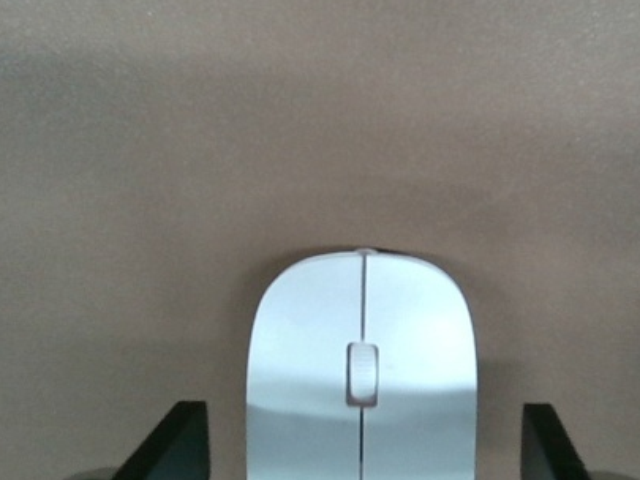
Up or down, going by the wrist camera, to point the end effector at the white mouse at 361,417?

up

